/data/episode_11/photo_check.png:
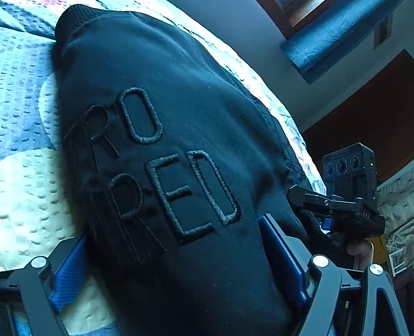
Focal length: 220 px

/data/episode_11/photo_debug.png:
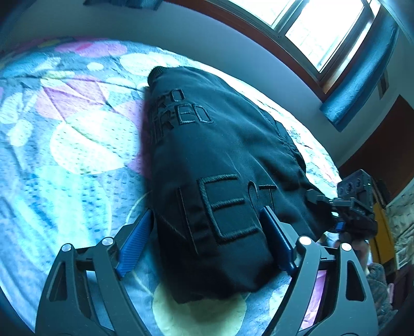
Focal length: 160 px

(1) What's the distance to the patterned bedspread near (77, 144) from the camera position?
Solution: 12 centimeters.
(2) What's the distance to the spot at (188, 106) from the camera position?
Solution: 14 centimeters.
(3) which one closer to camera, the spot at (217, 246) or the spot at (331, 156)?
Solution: The spot at (217, 246).
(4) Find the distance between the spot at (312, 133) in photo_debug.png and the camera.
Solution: 110 centimeters.
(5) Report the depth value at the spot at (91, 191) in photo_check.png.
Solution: 8 centimeters.
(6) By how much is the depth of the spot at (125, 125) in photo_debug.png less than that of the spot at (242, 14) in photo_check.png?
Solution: 51 centimeters.
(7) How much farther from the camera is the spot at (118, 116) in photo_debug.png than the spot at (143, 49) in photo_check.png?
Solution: 7 centimeters.
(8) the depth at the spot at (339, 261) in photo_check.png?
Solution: 21 centimeters.
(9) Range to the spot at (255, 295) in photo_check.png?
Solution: 7 centimeters.
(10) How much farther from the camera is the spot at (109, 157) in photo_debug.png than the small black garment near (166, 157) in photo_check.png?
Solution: 5 centimeters.
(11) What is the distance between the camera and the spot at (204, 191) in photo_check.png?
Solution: 8 centimeters.
